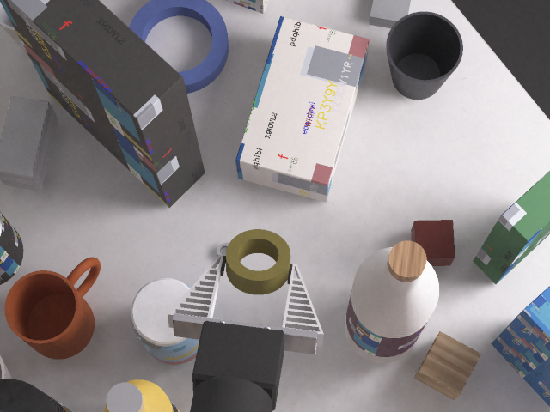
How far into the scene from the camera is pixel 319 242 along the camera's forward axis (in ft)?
4.276

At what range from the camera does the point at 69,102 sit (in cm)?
128.1

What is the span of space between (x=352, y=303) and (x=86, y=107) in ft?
1.074

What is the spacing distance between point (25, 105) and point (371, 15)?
1.249 ft

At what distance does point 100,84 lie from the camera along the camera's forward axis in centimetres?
105.8

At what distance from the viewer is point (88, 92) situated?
1133mm

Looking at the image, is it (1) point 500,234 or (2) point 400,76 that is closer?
(1) point 500,234

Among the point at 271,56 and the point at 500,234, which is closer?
the point at 500,234

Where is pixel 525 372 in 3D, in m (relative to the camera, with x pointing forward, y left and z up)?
(1.239, -0.249, -0.166)

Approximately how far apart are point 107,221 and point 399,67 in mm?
354

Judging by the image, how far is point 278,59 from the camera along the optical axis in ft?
4.231

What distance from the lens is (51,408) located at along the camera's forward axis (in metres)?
1.027

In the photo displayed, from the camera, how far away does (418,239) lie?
126.2 centimetres

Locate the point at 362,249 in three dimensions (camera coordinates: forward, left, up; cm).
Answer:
(130.1, -9.1, -4.5)

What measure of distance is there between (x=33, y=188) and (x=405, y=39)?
0.423 meters

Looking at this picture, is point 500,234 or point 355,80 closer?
point 500,234

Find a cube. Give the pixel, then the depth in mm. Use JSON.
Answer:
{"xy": [435, 240], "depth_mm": 1262}

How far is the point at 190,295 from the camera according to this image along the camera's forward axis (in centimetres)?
96.0
